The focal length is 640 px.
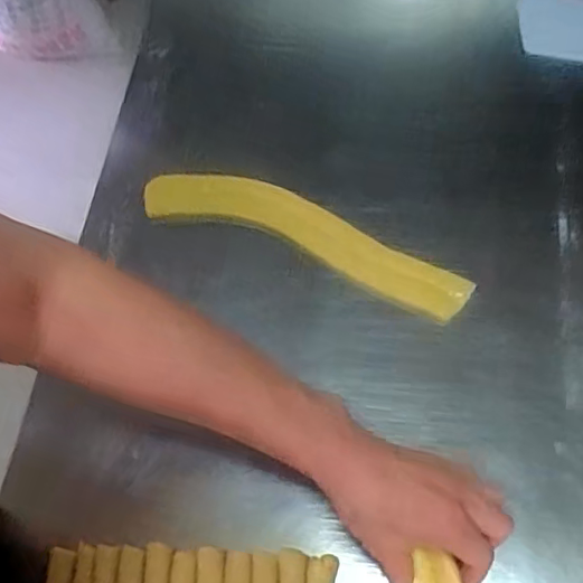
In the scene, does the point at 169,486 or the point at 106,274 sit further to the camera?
the point at 169,486

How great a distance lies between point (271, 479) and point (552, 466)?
213 mm

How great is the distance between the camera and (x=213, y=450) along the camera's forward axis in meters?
0.486

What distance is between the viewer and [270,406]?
1.235ft

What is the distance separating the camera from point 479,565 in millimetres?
410

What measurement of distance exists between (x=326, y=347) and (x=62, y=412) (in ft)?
0.722

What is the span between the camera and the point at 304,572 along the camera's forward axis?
1.443ft

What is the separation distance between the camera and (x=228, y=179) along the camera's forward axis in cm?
63.3

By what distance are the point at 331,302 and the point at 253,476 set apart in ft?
0.562

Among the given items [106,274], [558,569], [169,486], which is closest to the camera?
[106,274]

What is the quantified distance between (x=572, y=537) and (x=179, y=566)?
28.4 centimetres

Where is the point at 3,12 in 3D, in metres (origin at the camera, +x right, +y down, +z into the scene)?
(-0.855, -0.826, 1.934)

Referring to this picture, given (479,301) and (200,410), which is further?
(479,301)

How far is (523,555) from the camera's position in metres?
0.451

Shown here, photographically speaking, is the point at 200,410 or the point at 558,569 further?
the point at 558,569

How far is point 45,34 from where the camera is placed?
197.6 cm

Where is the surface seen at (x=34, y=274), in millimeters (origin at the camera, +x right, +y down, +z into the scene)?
(-134, -8, 335)

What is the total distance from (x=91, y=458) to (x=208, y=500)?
98 mm

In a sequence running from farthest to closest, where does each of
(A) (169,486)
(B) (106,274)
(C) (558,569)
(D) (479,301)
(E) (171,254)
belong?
1. (E) (171,254)
2. (D) (479,301)
3. (A) (169,486)
4. (C) (558,569)
5. (B) (106,274)

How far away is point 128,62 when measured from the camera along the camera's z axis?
83.57 inches

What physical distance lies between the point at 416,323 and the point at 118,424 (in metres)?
0.262

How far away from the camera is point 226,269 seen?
602 mm

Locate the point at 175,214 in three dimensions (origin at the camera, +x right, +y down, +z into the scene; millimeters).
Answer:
(-114, -75, 627)
